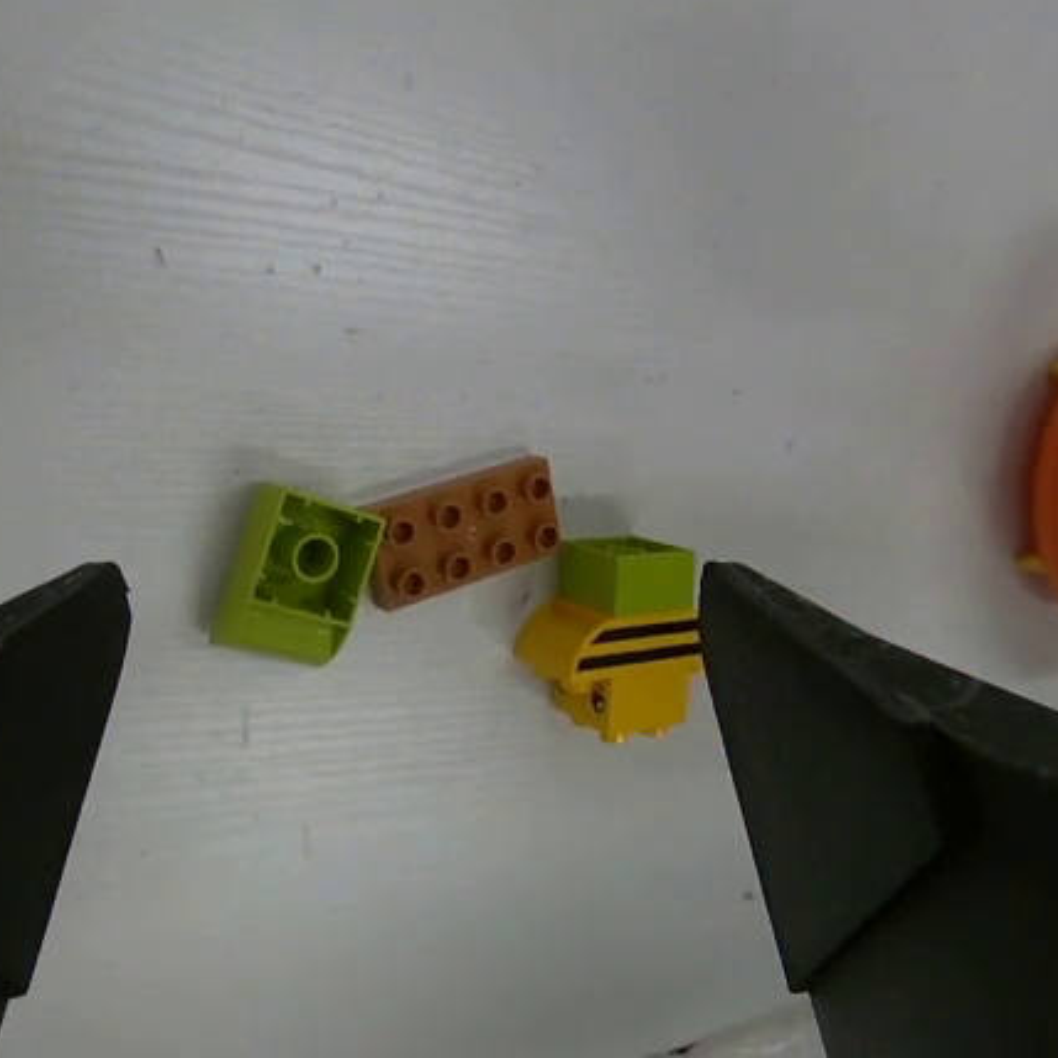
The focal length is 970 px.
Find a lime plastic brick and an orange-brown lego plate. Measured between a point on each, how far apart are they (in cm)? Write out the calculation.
Lime plastic brick: at (307, 551), depth ≈ 26.6 cm
Orange-brown lego plate: at (477, 526), depth ≈ 29.4 cm
Difference in the image plane ≈ 4.8 cm
Depth difference = 29.4 − 26.6 = 2.8 cm
Total distance = √(difference in the image plane² + depth difference²) = √(4.8² + 2.8²) = 5.6 cm
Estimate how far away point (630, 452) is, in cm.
33.1
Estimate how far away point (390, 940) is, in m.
0.307
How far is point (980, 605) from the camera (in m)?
0.434
